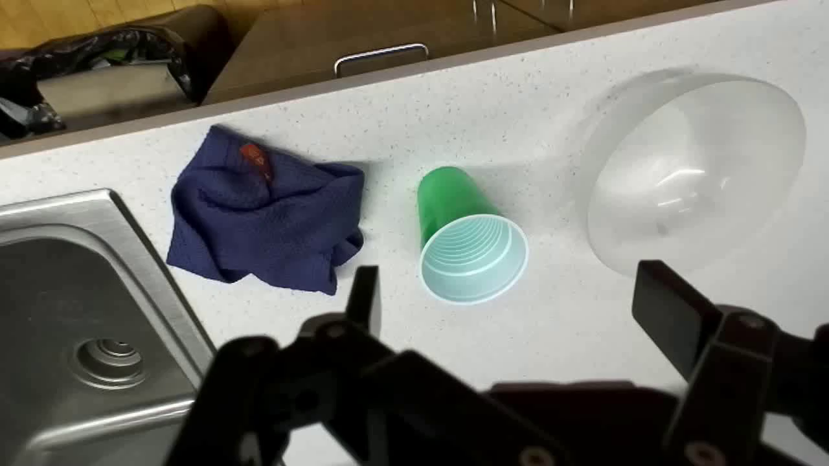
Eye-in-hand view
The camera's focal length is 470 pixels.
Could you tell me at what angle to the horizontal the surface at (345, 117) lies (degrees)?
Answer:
Approximately 0 degrees.
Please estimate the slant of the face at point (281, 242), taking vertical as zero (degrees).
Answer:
Approximately 80 degrees.
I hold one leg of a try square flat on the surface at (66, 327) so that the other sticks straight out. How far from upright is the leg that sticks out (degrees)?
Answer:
Approximately 6 degrees.
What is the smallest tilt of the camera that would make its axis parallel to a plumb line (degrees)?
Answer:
Approximately 35 degrees.
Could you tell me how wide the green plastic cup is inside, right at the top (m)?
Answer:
Approximately 0.085 m.
